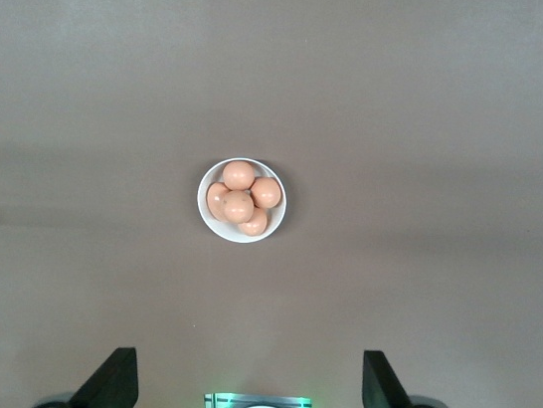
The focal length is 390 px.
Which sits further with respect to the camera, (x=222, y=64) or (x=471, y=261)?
(x=471, y=261)

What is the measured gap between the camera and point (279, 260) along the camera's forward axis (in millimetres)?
595

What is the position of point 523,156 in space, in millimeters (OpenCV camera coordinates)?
(349, -65, 525)

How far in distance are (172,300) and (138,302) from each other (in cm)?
5.7

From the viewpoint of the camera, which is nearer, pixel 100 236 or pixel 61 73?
pixel 61 73

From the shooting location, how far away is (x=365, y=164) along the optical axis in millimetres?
541

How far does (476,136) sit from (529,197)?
124 millimetres

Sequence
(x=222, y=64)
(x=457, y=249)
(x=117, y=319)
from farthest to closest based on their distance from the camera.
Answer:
(x=117, y=319) > (x=457, y=249) > (x=222, y=64)

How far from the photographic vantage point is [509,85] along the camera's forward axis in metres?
0.497

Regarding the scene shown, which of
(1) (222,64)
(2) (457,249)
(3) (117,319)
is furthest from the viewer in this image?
(3) (117,319)

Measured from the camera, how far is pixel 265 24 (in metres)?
0.492

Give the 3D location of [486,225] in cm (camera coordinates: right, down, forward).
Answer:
(31.8, 3.2, 55.8)

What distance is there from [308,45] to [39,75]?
36.3 cm

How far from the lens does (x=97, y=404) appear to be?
0.377 ft

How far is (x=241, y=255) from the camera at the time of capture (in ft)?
1.955

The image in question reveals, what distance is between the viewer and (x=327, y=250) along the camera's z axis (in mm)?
585

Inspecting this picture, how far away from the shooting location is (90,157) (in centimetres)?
56.0

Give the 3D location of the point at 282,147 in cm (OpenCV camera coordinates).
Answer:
(1.6, -7.8, 54.0)

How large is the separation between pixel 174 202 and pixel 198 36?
0.757ft

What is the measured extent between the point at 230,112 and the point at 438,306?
43.9cm

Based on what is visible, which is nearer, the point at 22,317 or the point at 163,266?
the point at 163,266

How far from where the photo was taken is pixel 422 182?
544 mm

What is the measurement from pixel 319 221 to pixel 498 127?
0.900 feet
